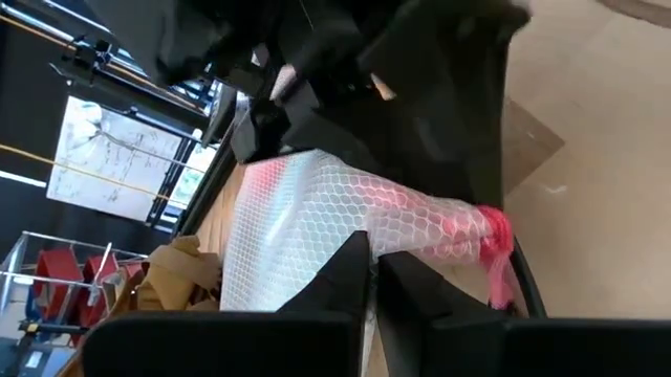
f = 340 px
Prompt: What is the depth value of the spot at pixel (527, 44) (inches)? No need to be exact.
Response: 7 inches

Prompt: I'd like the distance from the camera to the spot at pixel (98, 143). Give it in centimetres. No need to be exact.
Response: 337 centimetres

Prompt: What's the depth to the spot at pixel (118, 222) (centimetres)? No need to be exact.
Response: 369 centimetres

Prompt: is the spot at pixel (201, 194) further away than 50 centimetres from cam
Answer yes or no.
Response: yes

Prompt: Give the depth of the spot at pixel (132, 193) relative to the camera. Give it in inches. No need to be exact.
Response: 143 inches

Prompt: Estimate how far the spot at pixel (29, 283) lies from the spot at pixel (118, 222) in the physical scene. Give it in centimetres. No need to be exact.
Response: 93 centimetres

